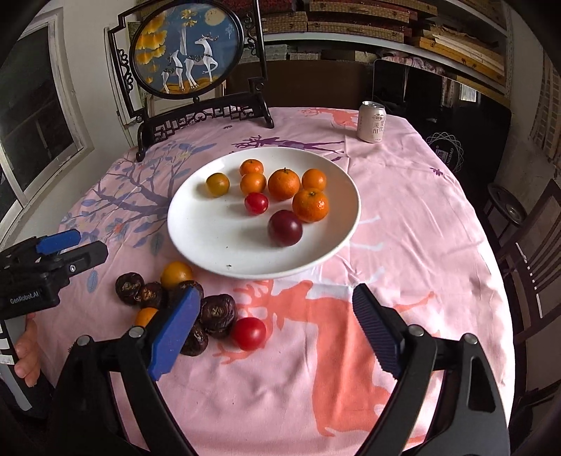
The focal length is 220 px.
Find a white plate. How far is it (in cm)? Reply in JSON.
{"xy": [196, 239], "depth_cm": 26.2}
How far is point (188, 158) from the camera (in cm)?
43.4
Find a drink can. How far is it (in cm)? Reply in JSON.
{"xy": [371, 122], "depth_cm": 40.2}
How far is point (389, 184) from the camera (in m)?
0.322
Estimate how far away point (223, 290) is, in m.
0.225
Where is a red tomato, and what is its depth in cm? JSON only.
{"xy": [249, 333], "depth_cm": 16.9}
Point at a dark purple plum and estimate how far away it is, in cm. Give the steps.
Position in the image: (285, 228)
Edges: (272, 215), (297, 242)
Size in pixels = √((297 - 272)² + (242 - 215)²) = 37 px
True size ≈ 4.2 cm
Distance = focal length × true size / size in pixels = 220 × 4.2 / 37 = 25.0 cm
